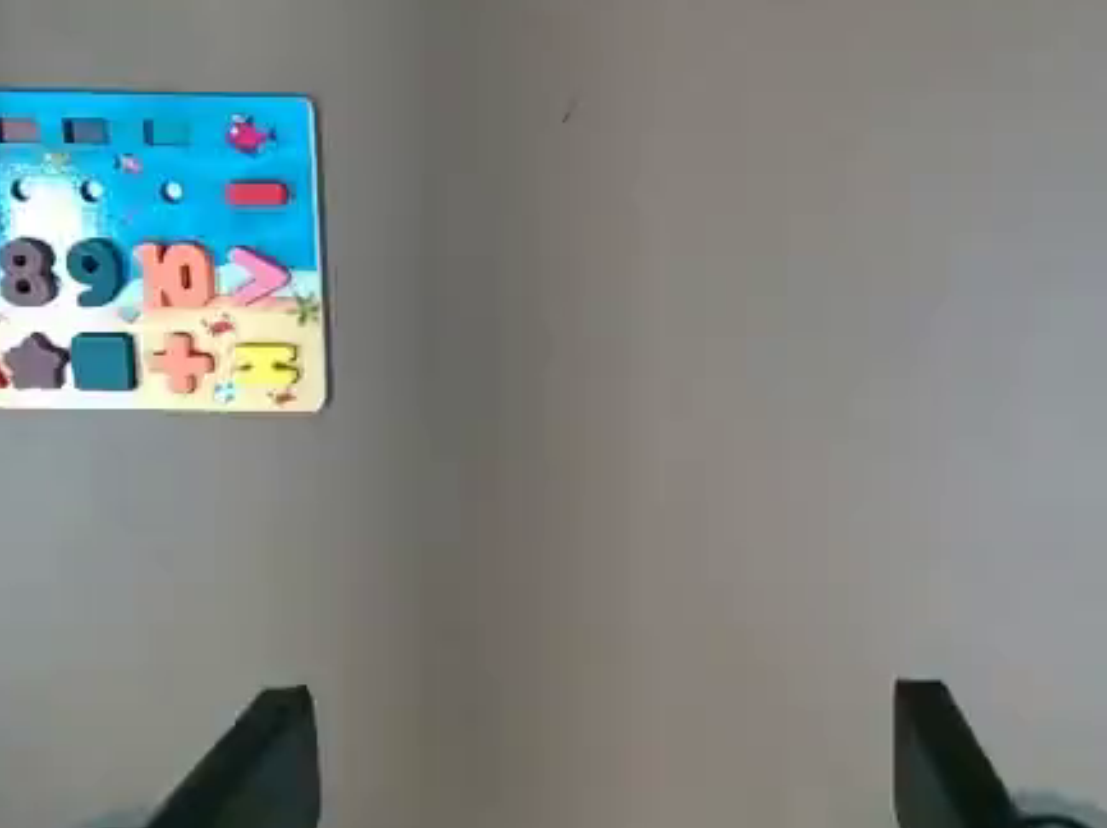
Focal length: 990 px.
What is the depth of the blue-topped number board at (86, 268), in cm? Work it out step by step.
Actual span ≈ 17.8 cm
Edges: (84, 407), (89, 92)
Apparent span = √((89 - 84)² + (407 - 92)²) = 315 px
Distance from the camera = focal length · actual span / apparent span = 990 · 17.8 / 315 = 55.9 cm
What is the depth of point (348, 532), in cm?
58.6
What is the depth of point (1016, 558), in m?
0.59
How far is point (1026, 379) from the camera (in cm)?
57.0
